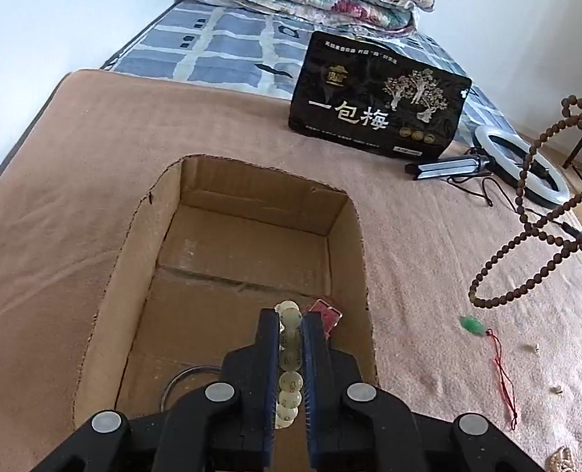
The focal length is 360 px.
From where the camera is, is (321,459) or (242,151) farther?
(242,151)

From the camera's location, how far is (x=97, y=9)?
466 mm

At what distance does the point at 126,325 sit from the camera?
23.6 cm

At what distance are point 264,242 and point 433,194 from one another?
0.273 metres

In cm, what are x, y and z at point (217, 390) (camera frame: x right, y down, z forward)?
(-1.7, 3.6, 7.9)

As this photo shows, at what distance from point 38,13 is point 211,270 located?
39.8 cm

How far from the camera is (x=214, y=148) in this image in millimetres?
426

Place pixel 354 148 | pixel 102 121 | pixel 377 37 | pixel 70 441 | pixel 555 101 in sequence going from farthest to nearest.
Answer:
pixel 555 101 → pixel 377 37 → pixel 354 148 → pixel 102 121 → pixel 70 441

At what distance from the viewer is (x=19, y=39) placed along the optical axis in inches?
11.63

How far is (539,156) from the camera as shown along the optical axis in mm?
690

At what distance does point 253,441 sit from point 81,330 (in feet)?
0.762

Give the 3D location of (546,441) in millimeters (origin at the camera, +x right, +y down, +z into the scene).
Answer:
(262, 213, 261)

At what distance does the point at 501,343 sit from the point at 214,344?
29.5cm

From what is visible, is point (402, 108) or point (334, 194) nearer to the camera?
point (334, 194)

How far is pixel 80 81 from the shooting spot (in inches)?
16.98

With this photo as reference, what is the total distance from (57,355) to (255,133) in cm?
36.0

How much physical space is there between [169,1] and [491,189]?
94.0cm

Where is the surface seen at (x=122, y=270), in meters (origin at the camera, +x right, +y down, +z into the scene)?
(-0.115, 0.024, 0.231)

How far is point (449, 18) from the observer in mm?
1349

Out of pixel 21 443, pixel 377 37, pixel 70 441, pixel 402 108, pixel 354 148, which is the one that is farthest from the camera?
pixel 377 37

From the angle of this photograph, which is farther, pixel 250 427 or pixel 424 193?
pixel 424 193

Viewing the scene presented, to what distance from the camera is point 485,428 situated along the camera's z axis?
6.3 centimetres

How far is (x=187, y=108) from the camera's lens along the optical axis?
0.466m
